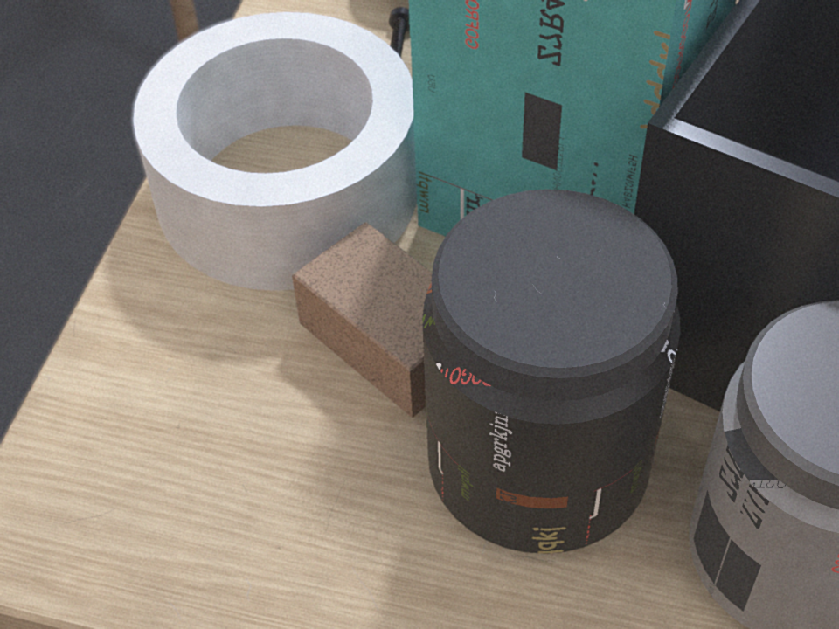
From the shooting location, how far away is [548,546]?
1.381ft

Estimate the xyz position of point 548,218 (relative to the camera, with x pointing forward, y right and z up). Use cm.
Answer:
(38.6, 3.8, 2.8)

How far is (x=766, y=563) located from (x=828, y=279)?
86 mm

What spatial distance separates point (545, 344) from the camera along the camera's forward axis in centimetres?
35.7

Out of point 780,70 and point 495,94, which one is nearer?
point 495,94

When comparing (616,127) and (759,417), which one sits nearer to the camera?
(759,417)

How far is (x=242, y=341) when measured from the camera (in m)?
0.490

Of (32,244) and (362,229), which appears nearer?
(362,229)

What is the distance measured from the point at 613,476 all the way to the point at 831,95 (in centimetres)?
24.8

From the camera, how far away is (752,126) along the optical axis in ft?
1.626

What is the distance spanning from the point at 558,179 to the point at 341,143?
127 mm

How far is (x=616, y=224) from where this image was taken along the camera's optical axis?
38.3 cm

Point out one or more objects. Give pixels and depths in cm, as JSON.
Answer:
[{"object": "bolt", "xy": [398, 28], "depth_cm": 58.7}, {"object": "box", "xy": [370, 311], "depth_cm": 45.8}]

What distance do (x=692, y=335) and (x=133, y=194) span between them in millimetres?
1260

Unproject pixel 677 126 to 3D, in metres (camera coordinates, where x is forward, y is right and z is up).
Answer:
(0.384, 0.076, 0.056)

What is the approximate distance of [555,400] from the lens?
36.1 centimetres

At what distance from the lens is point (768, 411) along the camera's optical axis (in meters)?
0.349

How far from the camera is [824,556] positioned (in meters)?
0.359
